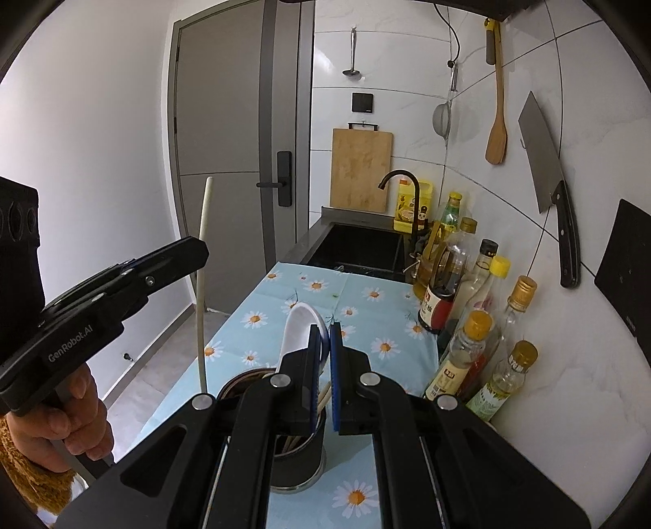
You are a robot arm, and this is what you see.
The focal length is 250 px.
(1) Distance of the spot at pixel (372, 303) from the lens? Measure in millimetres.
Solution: Roughly 603 mm.
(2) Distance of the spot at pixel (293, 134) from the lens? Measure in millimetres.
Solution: Roughly 1031 mm.
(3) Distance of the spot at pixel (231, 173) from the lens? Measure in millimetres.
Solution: Roughly 1210 mm.
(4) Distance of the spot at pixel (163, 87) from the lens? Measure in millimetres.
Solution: Roughly 977 mm.
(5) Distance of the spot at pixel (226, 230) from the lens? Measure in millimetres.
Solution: Roughly 1399 mm.
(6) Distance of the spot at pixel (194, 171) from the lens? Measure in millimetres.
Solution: Roughly 1256 mm.
